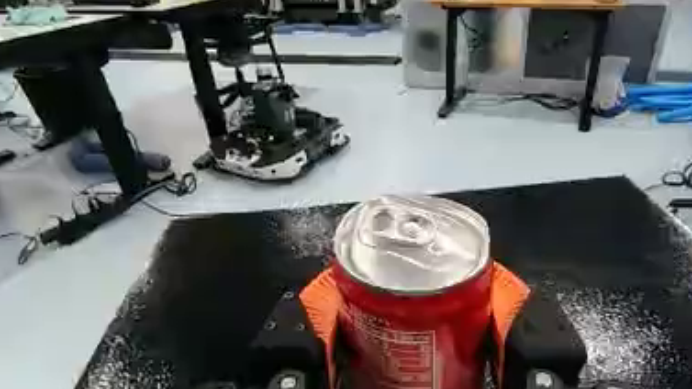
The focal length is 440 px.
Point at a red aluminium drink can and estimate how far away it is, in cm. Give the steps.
Position in the image: (413, 266)
Edge pixels: (346, 334), (483, 334)
Size in the image = 483 - 346 = 137 px
True size ≈ 4.7 cm
Depth = focal length × true size / size in the image = 440 × 4.7 / 137 = 15.1 cm
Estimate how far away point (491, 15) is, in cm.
286.7
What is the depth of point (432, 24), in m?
3.117
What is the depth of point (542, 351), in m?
0.132
